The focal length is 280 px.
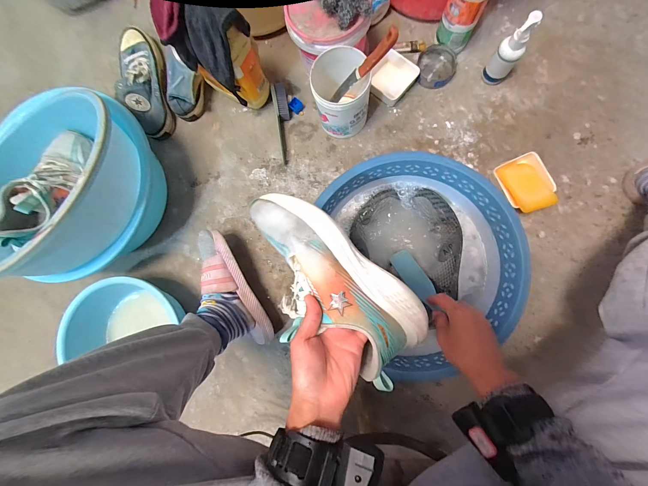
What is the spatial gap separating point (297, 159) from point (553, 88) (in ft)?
1.823

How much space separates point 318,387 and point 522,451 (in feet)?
0.640

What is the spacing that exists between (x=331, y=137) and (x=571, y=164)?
49.1 cm

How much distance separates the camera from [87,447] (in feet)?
0.667

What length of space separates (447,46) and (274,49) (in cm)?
38.1

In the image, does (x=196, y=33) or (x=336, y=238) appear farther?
(x=196, y=33)

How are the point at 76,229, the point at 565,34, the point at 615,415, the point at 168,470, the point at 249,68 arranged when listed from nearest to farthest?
the point at 168,470 → the point at 615,415 → the point at 76,229 → the point at 249,68 → the point at 565,34

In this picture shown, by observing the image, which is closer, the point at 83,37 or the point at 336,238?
the point at 336,238

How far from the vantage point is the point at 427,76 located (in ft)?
2.028

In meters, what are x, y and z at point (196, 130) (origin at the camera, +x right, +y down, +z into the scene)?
(-0.299, -0.262, 0.655)

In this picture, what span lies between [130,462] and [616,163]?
2.844 ft

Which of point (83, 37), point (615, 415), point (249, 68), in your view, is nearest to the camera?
point (615, 415)

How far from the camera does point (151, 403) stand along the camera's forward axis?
0.248 m

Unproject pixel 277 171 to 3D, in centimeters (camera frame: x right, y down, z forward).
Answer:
(-10.3, -15.9, 62.1)

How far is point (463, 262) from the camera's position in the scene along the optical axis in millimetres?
505

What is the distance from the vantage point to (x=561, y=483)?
0.228 m

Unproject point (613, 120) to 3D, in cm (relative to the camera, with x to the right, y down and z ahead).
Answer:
(58.5, -24.7, 56.7)

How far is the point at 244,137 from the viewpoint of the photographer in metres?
0.641

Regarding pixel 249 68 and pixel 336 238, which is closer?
pixel 336 238

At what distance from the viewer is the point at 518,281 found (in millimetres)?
432

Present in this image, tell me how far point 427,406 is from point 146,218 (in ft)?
2.166

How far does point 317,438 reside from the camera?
0.255 m

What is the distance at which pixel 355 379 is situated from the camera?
289 millimetres
